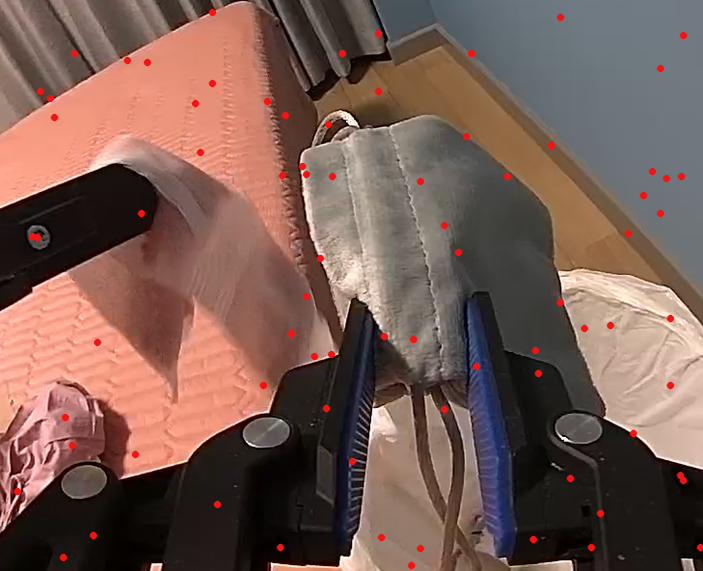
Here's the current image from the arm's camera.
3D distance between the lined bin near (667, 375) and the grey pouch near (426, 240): 30 centimeters.
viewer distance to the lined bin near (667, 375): 35 centimeters.
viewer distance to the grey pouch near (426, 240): 14 centimeters.
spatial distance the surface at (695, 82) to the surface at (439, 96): 103 centimeters.
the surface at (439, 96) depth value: 155 centimeters.
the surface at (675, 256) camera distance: 86 centimeters.
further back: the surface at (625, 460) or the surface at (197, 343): The surface at (197, 343).
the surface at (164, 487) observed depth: 8 centimeters.
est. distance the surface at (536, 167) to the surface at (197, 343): 93 centimeters.
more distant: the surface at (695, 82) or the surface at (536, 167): The surface at (536, 167).
